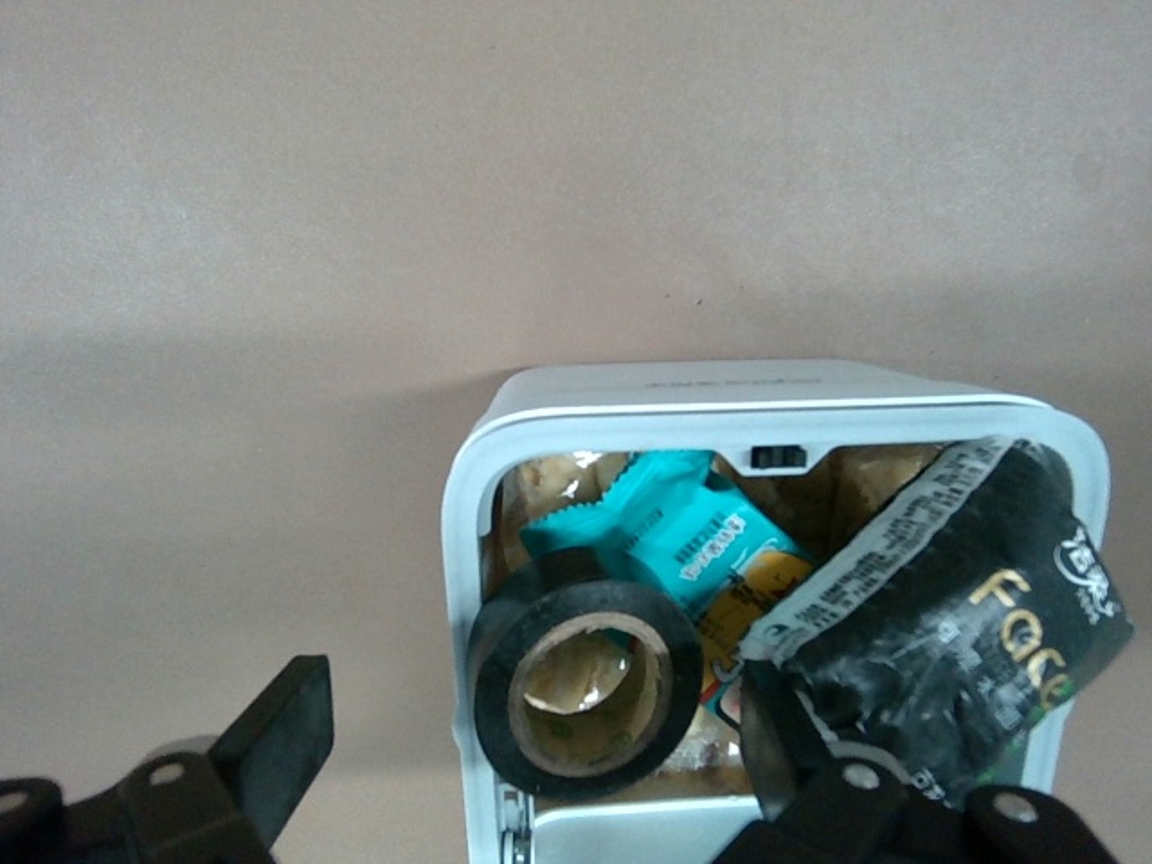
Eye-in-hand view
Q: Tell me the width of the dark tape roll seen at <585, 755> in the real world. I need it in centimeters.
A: Approximately 5.3 centimeters.
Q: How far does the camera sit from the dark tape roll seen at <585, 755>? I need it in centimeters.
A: Approximately 15.9 centimeters.
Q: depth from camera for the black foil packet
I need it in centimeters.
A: Approximately 14.1 centimeters.
